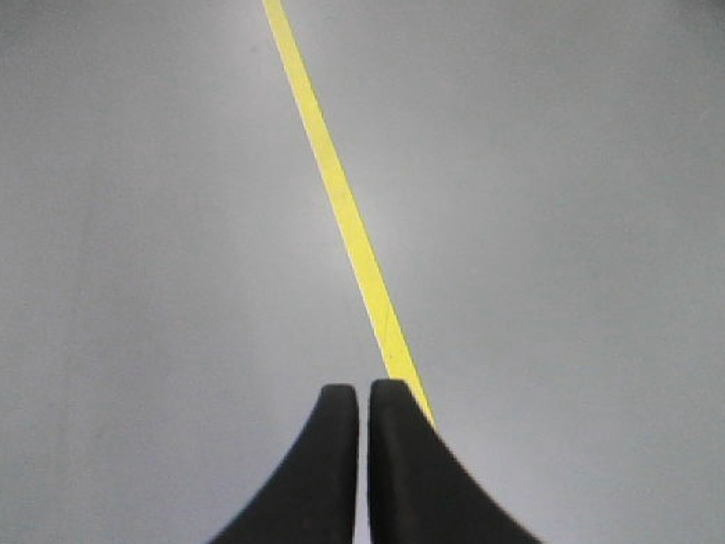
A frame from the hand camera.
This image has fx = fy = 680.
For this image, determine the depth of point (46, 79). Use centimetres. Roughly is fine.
159 cm

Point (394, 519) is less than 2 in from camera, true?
no

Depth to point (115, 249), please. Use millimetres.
1341 mm

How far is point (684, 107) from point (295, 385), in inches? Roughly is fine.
60 in

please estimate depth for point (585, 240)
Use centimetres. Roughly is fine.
161 cm

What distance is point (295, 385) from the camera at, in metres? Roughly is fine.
1.24 m

